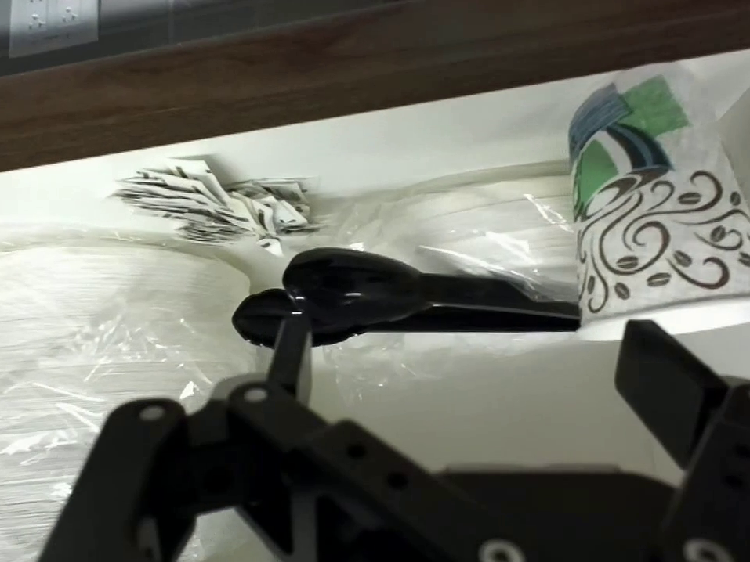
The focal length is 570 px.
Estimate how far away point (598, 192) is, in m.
0.256
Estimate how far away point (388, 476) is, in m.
0.086
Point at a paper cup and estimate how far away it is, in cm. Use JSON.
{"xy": [675, 263], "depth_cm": 22.7}
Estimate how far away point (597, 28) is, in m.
0.265
